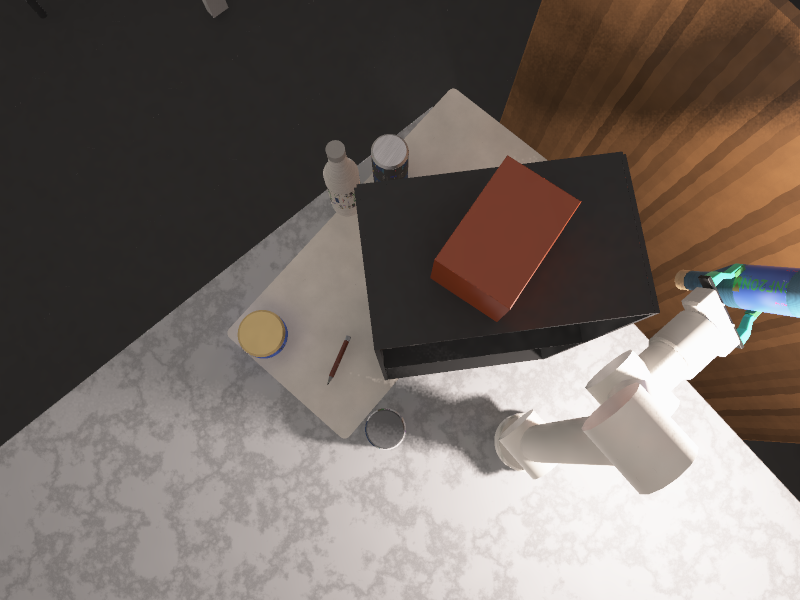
Input: Work out how far the jar at (385, 429) is from the camera's viewpoint.
A: 554 mm B: 1748 mm C: 312 mm D: 984 mm
Output: D
Input: Is the bottle at (754, 288) nearer the camera than the surface at (268, 159), or is it the reverse?
A: the surface at (268, 159) B: the bottle at (754, 288)
Output: B
Input: What is the distance between the camera and the box at (503, 238)?
A: 557 mm B: 985 mm
Output: A
Input: depth of the surface at (215, 428)
A: 1088 mm B: 756 mm
Output: A
Input: Need depth of the surface at (465, 365) from the camera.
A: 326 mm B: 1103 mm C: 600 mm
Output: B
